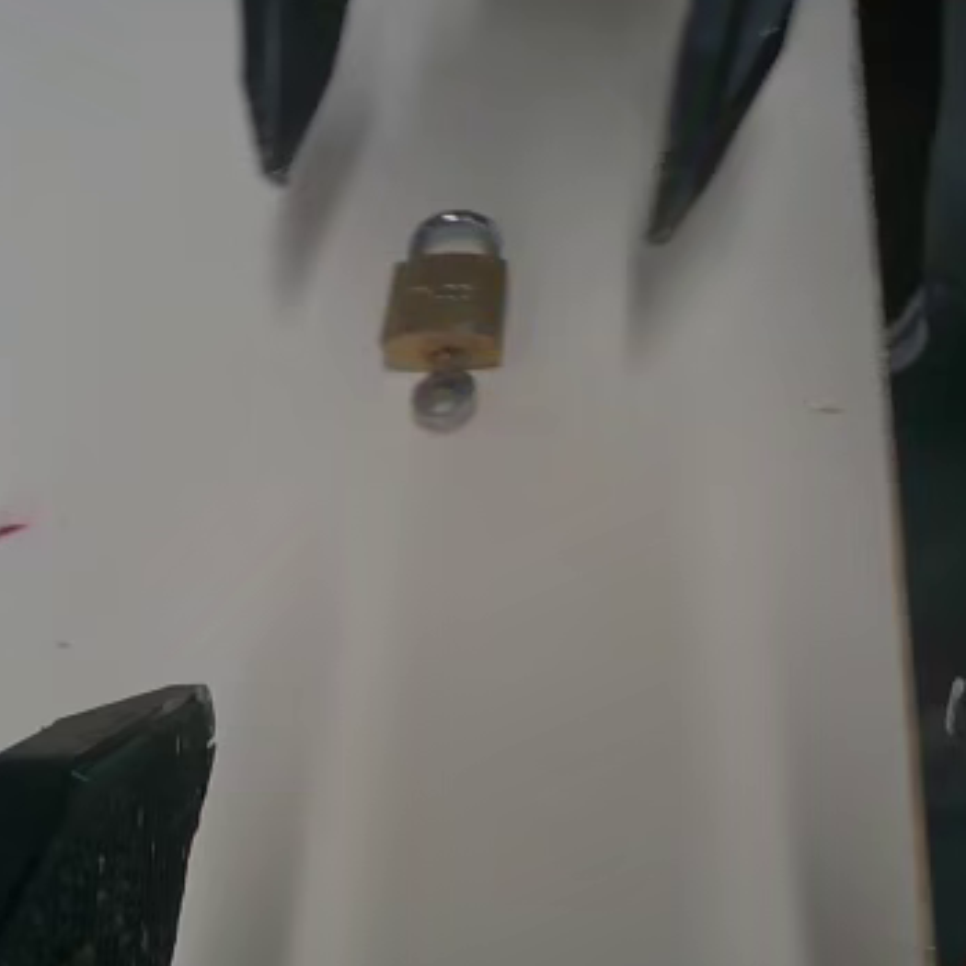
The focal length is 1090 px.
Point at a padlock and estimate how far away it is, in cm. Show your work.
Pixel: (448, 296)
Endpoints: (392, 287), (507, 297)
Size in the image = √((507 - 392)² + (297 - 287)²) = 115 px
Real size ≈ 2.2 cm
Distance = focal length · real size / size in the image = 1090 · 2.2 / 115 = 20.9 cm
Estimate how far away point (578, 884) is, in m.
0.159
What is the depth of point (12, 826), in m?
0.068
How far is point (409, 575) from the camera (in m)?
0.188
